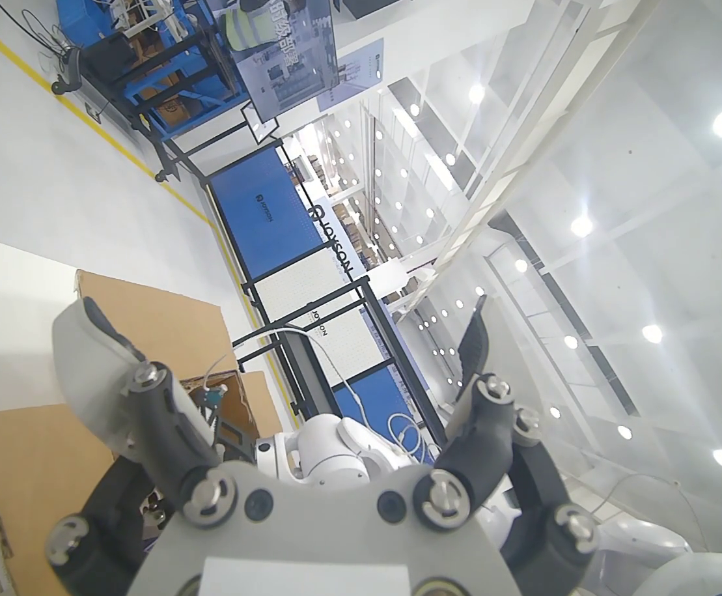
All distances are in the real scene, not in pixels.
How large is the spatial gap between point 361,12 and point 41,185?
11.224 feet

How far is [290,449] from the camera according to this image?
0.395m

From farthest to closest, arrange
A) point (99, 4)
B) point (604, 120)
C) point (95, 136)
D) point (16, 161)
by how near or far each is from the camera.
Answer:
point (604, 120), point (99, 4), point (95, 136), point (16, 161)

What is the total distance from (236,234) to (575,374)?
5869mm

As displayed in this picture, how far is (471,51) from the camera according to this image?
436.7cm

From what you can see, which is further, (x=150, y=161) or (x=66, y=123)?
(x=150, y=161)

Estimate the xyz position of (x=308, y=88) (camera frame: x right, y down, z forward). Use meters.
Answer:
(-0.451, -1.853, 2.613)

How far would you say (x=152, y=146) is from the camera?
2577mm

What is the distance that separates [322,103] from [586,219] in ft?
13.608

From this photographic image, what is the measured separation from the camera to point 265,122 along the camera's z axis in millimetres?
2732

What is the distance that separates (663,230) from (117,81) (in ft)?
19.875

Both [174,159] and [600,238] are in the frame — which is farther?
[600,238]

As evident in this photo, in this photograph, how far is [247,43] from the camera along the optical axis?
1.988m

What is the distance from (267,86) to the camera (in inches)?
93.27

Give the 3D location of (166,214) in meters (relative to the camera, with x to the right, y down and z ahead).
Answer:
(-1.553, -0.665, 2.301)

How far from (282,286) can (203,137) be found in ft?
5.999

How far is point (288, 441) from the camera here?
0.397 meters

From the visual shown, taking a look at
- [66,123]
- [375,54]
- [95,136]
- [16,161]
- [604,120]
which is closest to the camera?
[16,161]

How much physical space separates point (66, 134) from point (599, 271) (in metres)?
6.274

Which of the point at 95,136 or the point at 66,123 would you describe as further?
the point at 95,136

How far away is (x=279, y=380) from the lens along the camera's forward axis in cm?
308.3

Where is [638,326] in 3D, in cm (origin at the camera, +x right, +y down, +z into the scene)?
(401.2, 40.4, 470.9)

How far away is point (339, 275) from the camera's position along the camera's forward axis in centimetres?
335.4
